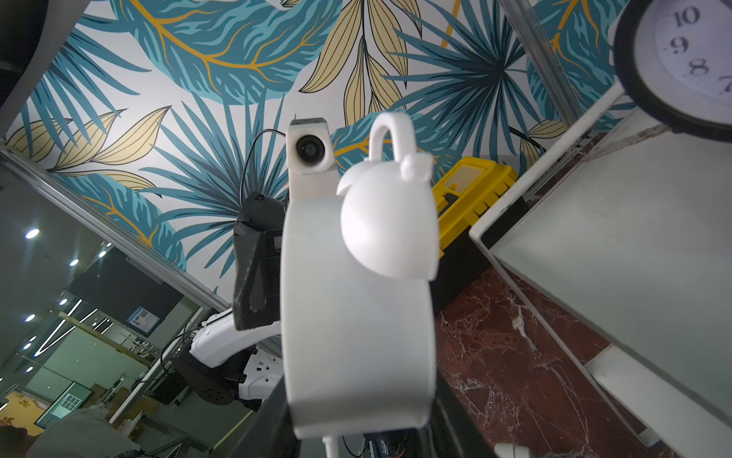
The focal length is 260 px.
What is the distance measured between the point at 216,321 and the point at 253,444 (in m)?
0.433

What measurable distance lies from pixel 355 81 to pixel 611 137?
0.525 metres

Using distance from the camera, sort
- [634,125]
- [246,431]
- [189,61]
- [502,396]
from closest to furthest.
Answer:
[246,431], [634,125], [502,396], [189,61]

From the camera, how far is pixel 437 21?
585 mm

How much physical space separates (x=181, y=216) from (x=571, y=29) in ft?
3.183

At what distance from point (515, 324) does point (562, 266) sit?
41.8 centimetres

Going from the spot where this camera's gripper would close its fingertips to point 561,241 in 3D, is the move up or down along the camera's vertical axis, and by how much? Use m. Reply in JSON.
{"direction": "up", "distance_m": 0.042}

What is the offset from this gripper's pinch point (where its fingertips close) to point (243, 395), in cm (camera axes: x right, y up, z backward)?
(-19.6, -21.4, -33.5)

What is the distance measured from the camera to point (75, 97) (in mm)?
533

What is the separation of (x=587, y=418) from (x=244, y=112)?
2.553ft

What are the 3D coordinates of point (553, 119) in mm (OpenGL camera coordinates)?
(526, 267, -695)

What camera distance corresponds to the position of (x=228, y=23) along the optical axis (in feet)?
1.730

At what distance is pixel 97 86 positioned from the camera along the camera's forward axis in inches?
20.94

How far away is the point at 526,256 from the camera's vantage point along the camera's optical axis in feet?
0.541

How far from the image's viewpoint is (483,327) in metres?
0.529

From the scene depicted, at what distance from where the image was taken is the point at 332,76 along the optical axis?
58.6 centimetres

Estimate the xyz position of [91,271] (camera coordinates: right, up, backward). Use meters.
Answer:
(-0.719, -0.115, -0.687)

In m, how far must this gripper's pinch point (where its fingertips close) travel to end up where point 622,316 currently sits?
0.116

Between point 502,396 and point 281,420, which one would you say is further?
point 502,396

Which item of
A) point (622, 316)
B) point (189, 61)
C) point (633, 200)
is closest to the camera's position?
point (622, 316)

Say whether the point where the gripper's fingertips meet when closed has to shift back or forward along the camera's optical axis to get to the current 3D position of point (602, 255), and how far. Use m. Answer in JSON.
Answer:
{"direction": "forward", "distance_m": 0.038}

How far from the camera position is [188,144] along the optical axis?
0.587m

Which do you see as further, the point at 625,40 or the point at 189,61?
the point at 189,61

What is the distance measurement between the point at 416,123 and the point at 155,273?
0.750 m

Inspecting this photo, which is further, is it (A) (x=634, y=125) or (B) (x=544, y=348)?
(B) (x=544, y=348)

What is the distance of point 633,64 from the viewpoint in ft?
0.428

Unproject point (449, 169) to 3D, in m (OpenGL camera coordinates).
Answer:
(0.243, 0.141, -0.694)
